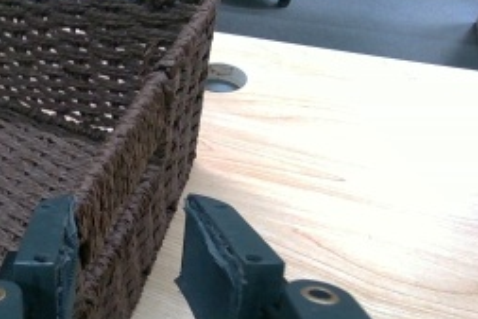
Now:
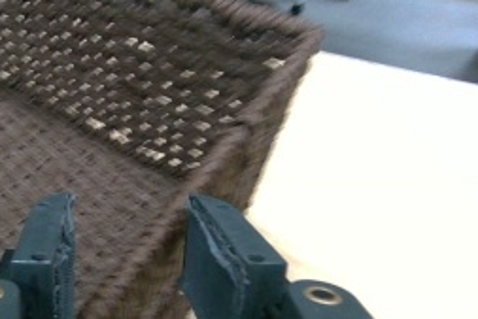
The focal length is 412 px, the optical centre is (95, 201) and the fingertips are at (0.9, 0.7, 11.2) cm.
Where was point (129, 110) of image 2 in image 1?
[74, 94]
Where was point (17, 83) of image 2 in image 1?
out of view
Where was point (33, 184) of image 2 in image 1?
[0, 174]
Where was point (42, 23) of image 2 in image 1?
out of view
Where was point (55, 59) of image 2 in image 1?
[0, 60]
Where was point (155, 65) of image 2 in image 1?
[89, 48]
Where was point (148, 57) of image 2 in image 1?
[82, 43]
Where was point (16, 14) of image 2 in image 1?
out of view
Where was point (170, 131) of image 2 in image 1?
[114, 105]
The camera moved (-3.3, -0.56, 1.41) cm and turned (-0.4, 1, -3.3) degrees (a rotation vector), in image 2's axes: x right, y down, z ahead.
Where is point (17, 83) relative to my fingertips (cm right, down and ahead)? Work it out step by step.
Same point in image 1: out of view, so can't triangulate
Estimated depth ~ 32.7 cm
Right of the camera = (x - centre x) * depth / focal length = (17 - 95) * 32.7 / 412 = -6.2 cm
Down from the camera = (y - centre y) * depth / focal length = (83 - 201) * 32.7 / 412 = -9.4 cm
From the fingertips = (right, down, depth) - fingertips = (-6.2, -9.4, 32.7) - (0.9, 0.7, 11.2) = (-7.1, -10.1, 21.5) cm
Would closing now pinch that exact spot? no
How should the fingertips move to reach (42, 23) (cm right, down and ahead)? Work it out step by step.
Same point in image 1: out of view, so can't triangulate
Estimated depth ~ 27.8 cm
Right of the camera = (x - centre x) * depth / focal length = (42 - 95) * 27.8 / 412 = -3.6 cm
Down from the camera = (y - centre y) * depth / focal length = (23 - 201) * 27.8 / 412 = -12.0 cm
From the fingertips = (right, down, depth) - fingertips = (-3.6, -12.0, 27.8) - (0.9, 0.7, 11.2) = (-4.5, -12.7, 16.6) cm
Would closing now pinch that exact spot? no
